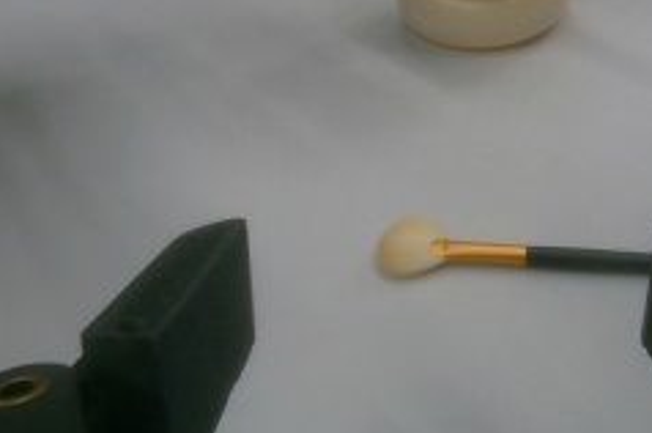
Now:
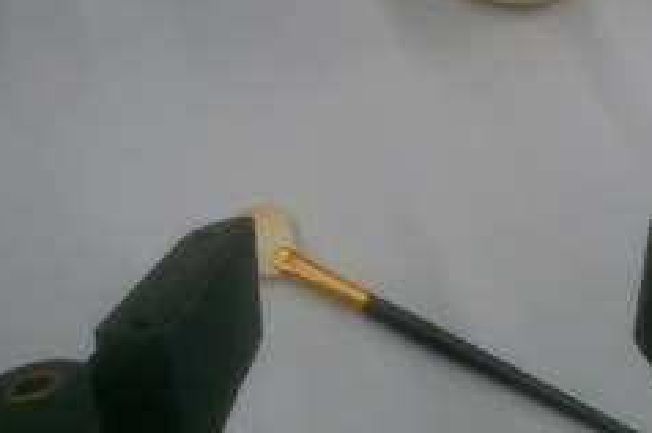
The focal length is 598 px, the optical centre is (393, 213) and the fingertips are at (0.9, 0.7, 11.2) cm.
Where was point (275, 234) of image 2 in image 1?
[424, 232]
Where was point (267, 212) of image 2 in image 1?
[410, 220]
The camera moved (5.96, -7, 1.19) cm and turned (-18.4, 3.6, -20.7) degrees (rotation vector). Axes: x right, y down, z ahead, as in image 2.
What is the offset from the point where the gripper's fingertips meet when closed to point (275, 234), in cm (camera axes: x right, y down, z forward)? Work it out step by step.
Same point in image 1: (424, 232)
Lens distortion: small
With the camera's turn undone = (424, 232) rotated by (18.4, -3.6, 20.7) degrees = (414, 43)
Disparity in y = 43 - 234 = -191 px
Pixels from centre = 43 - 213 = -170 px
Depth = (focal length · move down - pixels from centre · move ahead) / disparity = (598 · (-7) - (-170) · 1.19) / (-191) = (-4186 - (-202.3)) / (-191) = -3983.7 / (-191) = 20.9 cm
Right of the camera = (x - centre x) · depth / focal length = (275 - 393) · 20.9 / 598 = -4.1 cm
Down from the camera = (y - centre y) · depth / focal length = (234 - 213) · 20.9 / 598 = 0.7 cm
Offset = (right, down, depth) - fingertips = (-4.1, 0.7, 20.9) - (0.9, 0.7, 11.2) = (-5.0, 0.0, 9.7) cm
Between the fingers? no
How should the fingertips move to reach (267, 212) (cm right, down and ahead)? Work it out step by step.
Same point in image 1: (410, 220)
Lens distortion: small
With the camera's turn undone = (410, 220) rotated by (18.4, -3.6, 20.7) degrees = (405, 25)
Disparity in y = 25 - 212 = -187 px
Pixels from centre = 25 - 213 = -188 px
Depth = (focal length · move down - pixels from centre · move ahead) / disparity = (598 · (-7) - (-188) · 1.19) / (-187) = (-4186 - (-223.72)) / (-187) = -3962.28 / (-187) = 21.2 cm
Right of the camera = (x - centre x) · depth / focal length = (267 - 393) · 21.2 / 598 = -4.5 cm
Down from the camera = (y - centre y) · depth / focal length = (212 - 213) · 21.2 / 598 = 0.0 cm
Offset = (right, down, depth) - fingertips = (-4.5, 0.0, 21.2) - (0.9, 0.7, 11.2) = (-5.4, -0.7, 10.0) cm
Between the fingers? no
